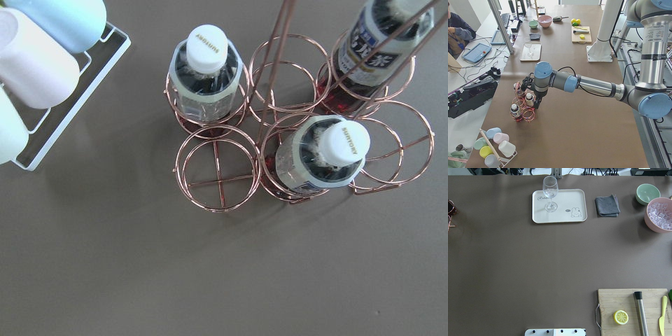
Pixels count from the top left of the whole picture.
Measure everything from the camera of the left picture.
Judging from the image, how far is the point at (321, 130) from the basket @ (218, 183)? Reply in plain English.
The basket @ (218, 183) lies at a distance from the point at (321, 130) of about 20.9 cm.
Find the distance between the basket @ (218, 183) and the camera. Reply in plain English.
The distance between the lens and the basket @ (218, 183) is 43.6 cm.
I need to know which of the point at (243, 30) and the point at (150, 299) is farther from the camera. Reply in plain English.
Of the point at (243, 30) and the point at (150, 299), the more remote from the camera is the point at (243, 30).
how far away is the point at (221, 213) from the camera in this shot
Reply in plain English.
By my estimate, the point at (221, 213) is 43.0 cm from the camera.
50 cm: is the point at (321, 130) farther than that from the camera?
no
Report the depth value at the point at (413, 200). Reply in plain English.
Looking through the camera, the point at (413, 200) is about 43.0 cm away.
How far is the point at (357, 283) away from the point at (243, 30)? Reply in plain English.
The Euclidean distance from the point at (357, 283) to the point at (243, 30) measures 37.8 cm.
